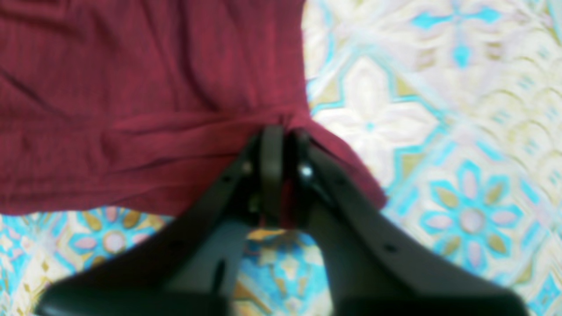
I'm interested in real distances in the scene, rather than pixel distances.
spatial distance the spot at (475, 218) to the spot at (556, 125) ... 3.1 inches
the spot at (556, 125) depth from viewpoint ... 6.0 inches
the spot at (396, 159) depth ... 6.2 inches
viewer distance to the spot at (434, 61) ... 6.2 inches
camera-to-spot at (286, 70) distance ... 5.7 inches
the spot at (475, 218) z-depth ... 6.1 inches
